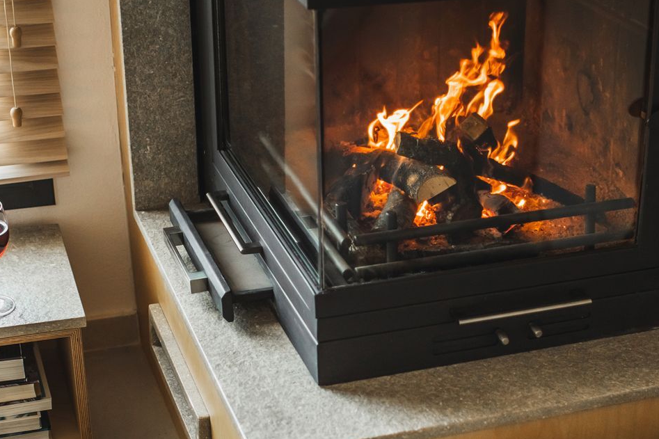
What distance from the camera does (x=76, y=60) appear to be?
2.69 meters

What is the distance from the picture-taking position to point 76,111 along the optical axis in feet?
8.96

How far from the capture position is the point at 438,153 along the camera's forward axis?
6.71ft

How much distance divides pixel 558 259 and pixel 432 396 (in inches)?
12.1

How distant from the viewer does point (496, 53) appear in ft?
6.54

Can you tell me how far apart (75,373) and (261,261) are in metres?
0.46

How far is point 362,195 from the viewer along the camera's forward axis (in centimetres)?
203

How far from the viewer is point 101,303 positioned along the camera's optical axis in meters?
2.93

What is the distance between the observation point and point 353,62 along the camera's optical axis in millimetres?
1898

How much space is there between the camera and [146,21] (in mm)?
2583

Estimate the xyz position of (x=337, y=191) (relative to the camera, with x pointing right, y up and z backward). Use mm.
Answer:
(13, 44, -2009)

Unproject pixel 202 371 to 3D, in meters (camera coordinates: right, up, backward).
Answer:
(-0.22, -0.27, -2.20)

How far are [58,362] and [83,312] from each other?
43cm

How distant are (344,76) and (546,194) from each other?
42 centimetres

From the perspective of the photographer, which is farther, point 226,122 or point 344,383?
point 226,122

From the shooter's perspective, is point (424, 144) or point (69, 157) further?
point (69, 157)

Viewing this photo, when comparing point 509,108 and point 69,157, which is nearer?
point 509,108

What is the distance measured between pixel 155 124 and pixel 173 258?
1.10 feet

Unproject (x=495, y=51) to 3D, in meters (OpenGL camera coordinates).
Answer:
(0.26, 0.26, -1.99)

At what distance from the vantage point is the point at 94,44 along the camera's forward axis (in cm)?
269

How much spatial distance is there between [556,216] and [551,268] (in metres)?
0.09
